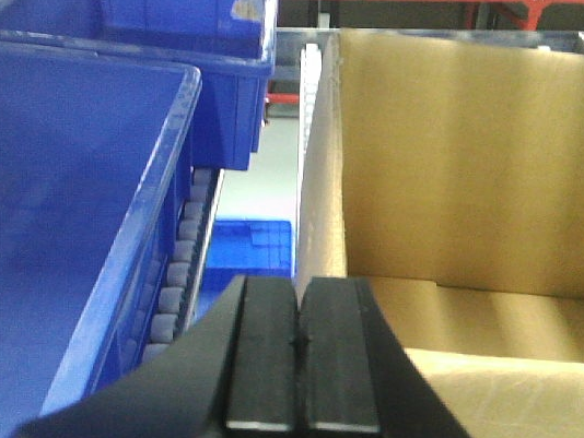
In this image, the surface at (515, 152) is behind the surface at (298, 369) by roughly 35 cm.
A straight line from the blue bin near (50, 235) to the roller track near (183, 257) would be 14 cm long.
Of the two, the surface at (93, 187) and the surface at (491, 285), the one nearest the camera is the surface at (491, 285).
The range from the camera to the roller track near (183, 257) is 57 cm.
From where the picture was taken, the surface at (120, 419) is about 7 cm away.
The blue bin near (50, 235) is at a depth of 55 cm.
